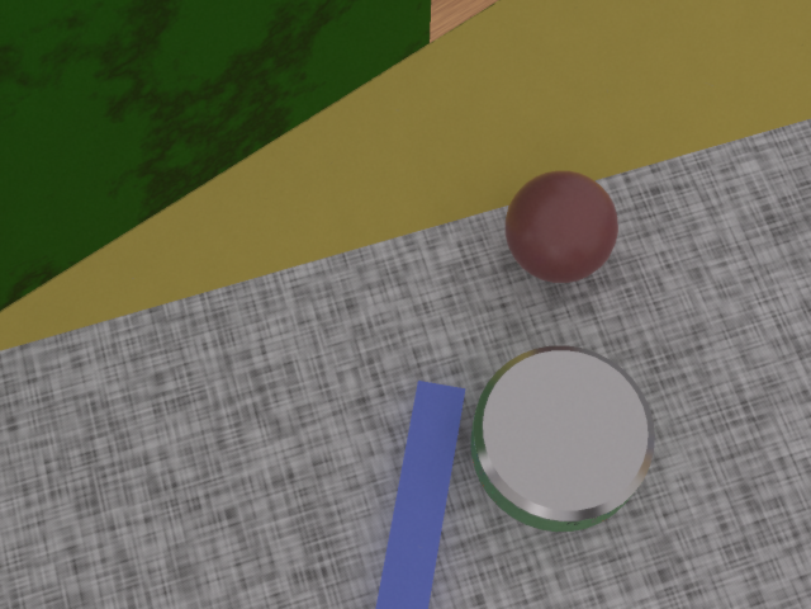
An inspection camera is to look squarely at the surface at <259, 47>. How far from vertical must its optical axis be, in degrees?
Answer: 90°
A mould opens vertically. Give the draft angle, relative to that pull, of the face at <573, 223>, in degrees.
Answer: 67°
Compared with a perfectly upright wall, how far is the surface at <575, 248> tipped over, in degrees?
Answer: 42°
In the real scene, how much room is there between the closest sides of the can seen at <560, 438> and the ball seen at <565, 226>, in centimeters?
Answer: 4 centimeters
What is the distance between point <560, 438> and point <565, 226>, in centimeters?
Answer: 10 centimeters
